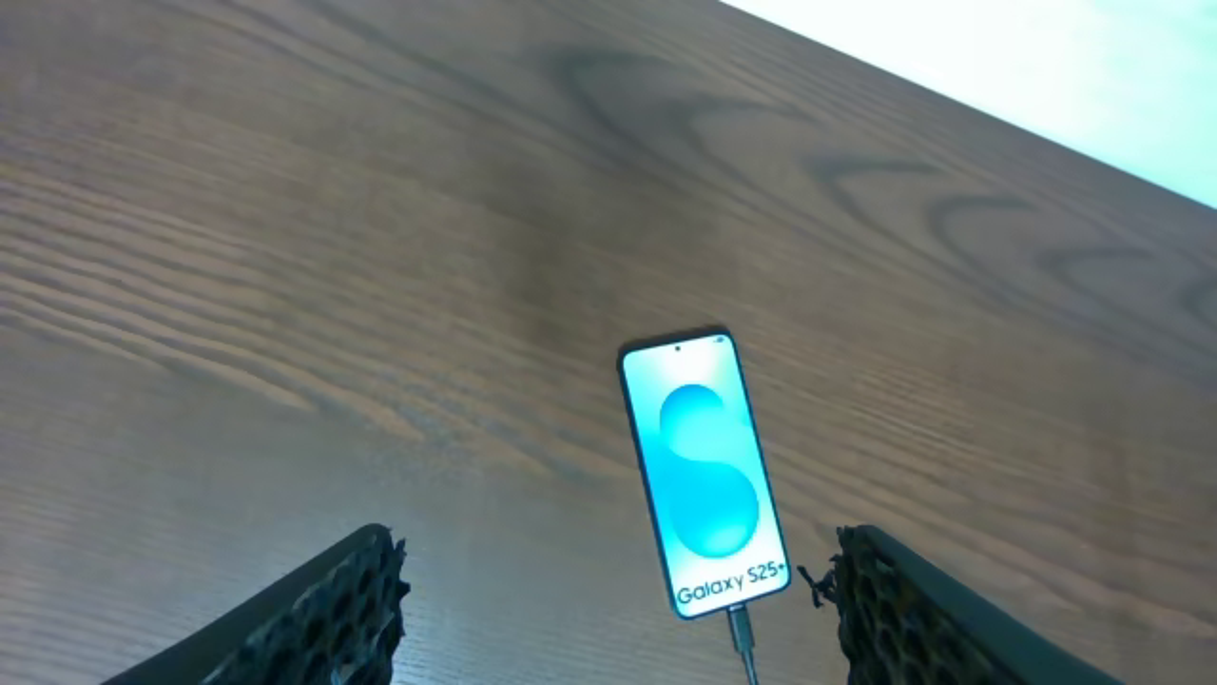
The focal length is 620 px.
true width of the phone seen at column 712, row 503	0.074 m
the phone seen at column 712, row 503 max extent	0.161 m
the phone seen at column 712, row 503 depth	0.361 m
